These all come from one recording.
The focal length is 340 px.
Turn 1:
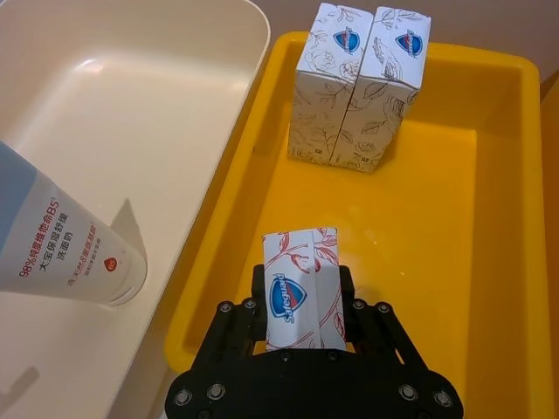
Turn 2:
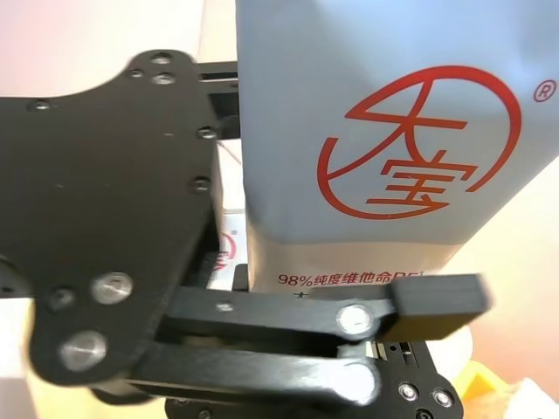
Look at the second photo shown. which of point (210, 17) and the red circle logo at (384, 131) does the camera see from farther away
Point (210, 17)
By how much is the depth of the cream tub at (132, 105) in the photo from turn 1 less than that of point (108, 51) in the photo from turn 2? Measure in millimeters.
213 mm
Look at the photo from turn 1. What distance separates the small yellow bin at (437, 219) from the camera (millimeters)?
260 mm
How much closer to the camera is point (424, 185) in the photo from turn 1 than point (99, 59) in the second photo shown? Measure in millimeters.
278 mm
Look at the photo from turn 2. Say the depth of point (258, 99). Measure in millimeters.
88 mm
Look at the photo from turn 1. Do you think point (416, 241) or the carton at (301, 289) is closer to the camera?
The carton at (301, 289)
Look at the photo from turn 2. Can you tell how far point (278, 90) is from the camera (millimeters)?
84 mm
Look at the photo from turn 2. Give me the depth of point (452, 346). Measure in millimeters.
332 mm
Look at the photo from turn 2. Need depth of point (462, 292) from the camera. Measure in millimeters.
94 mm
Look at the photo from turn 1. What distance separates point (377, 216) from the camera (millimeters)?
265 mm
